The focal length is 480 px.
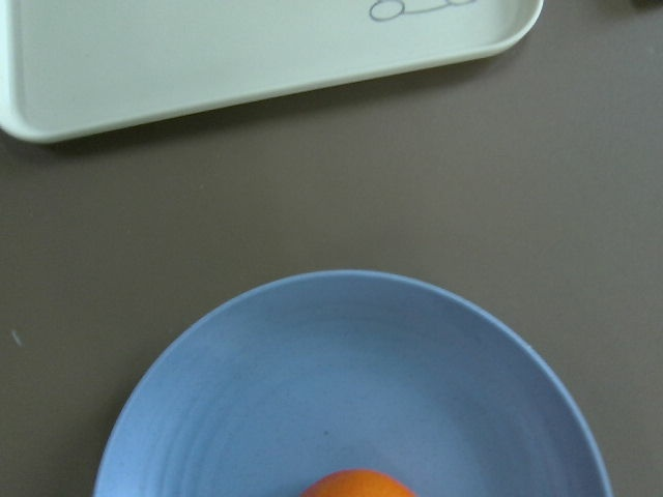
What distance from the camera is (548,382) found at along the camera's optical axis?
0.673 ft

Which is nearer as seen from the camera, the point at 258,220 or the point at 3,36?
the point at 258,220

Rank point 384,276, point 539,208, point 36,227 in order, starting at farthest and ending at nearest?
point 36,227 → point 539,208 → point 384,276

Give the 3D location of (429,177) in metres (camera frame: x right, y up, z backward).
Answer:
(0.051, 0.036, -0.251)

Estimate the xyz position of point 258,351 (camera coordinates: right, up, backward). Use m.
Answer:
(-0.036, -0.051, -0.232)

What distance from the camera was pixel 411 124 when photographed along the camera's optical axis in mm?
256

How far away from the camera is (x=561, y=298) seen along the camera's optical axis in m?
0.237

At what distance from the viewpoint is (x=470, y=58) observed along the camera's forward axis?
0.828ft

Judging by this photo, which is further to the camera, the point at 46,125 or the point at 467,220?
the point at 46,125

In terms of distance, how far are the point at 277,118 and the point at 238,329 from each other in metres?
0.117

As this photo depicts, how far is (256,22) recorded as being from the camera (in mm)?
271

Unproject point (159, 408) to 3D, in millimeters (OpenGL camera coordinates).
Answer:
(-80, -74, -220)

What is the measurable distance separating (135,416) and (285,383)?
0.069 m

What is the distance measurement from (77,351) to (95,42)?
17.6cm

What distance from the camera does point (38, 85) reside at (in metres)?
0.277

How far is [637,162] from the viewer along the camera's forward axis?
0.244 meters

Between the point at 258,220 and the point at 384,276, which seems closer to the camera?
the point at 384,276

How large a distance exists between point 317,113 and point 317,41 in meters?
0.041

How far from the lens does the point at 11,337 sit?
0.257 m

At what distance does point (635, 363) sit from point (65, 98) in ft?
1.093

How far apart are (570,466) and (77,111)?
308mm

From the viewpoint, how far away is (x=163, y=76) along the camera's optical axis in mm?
271

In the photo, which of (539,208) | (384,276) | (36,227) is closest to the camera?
(384,276)
